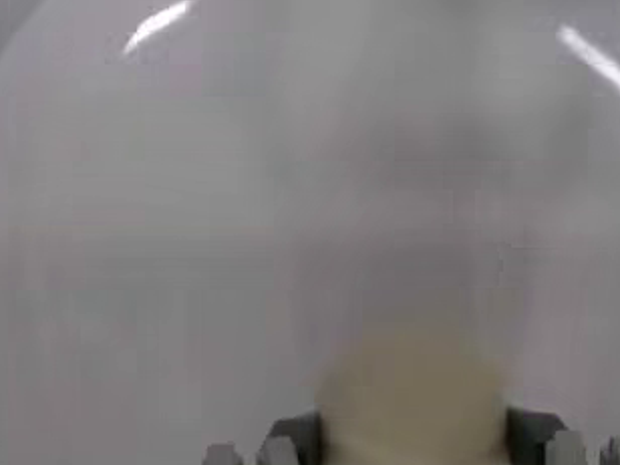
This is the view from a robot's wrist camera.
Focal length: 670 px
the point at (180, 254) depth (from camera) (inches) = 11.3
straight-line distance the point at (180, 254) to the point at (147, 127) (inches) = 2.1
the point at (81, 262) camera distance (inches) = 11.2
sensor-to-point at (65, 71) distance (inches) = 11.2
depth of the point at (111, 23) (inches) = 11.2
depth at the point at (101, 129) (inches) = 11.3
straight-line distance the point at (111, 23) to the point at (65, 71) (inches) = 1.0
